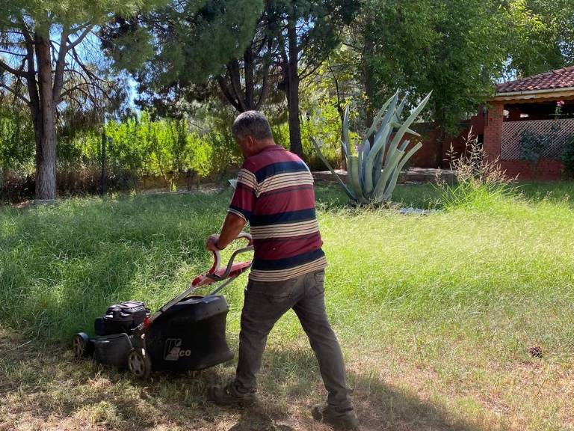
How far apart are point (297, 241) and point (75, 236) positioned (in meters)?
4.01

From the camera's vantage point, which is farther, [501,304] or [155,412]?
[501,304]

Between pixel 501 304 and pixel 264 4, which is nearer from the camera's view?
pixel 501 304

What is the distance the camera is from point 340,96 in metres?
22.5

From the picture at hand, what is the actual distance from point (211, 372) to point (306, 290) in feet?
3.97

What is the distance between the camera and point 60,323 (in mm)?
4405

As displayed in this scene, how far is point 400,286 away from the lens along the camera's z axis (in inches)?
209

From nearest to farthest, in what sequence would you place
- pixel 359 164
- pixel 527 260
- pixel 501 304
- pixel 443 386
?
pixel 443 386 → pixel 501 304 → pixel 527 260 → pixel 359 164

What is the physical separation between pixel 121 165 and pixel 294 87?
543 centimetres

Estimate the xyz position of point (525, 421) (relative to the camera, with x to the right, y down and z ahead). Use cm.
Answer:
(133, 115, 327)

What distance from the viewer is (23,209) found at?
999 cm

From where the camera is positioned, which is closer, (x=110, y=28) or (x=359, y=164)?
(x=359, y=164)

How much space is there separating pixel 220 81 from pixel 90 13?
8.61 metres

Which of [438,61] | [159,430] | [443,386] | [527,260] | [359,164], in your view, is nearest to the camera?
[159,430]

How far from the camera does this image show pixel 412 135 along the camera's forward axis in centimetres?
2058

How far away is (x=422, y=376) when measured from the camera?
3.83 m

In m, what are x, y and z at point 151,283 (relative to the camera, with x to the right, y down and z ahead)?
(-1.24, 0.62, 5.14)

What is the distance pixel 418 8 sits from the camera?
49.7ft

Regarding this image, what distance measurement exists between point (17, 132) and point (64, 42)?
3.29 metres

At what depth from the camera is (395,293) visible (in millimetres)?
5215

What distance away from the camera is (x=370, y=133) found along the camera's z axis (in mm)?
10045

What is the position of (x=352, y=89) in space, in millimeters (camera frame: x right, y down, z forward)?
(2456, -4758, 21658)

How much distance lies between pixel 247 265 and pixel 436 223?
5.03 m
